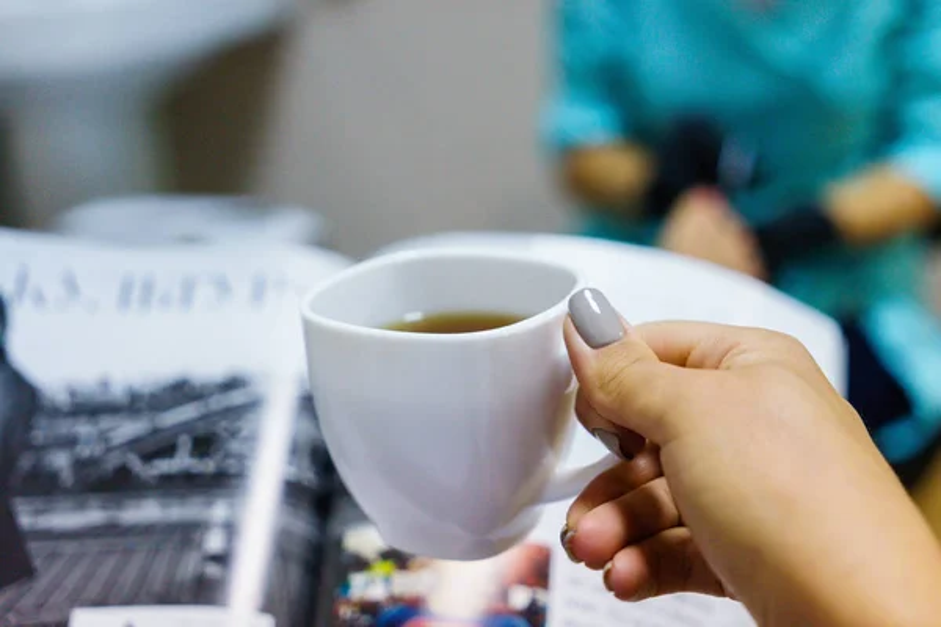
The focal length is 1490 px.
Is the distance from the camera to the spot at pixel (112, 538) greater than the distance to the spot at pixel (472, 478)?
A. No B. Yes
Answer: B.
How far is the white ceramic cup at (447, 398) to the spot at pixel (607, 521)?
A. 0.114 m B. 0.056 m
Answer: B.
Depth estimate for the white ceramic cup at (447, 398), please.
A. 0.237 m B. 0.377 m
Answer: B.
Determine whether the spot at pixel (396, 414) is positioned at a distance of less than 0.18 m from the camera.
A. No B. Yes
Answer: A.
The spot at pixel (607, 521) — depth?
A. 0.244 m B. 0.394 m
Answer: B.
Determine the distance from the spot at pixel (112, 538) to the spot at pixel (396, 414).
A. 0.100 m B. 0.147 m
Answer: B.
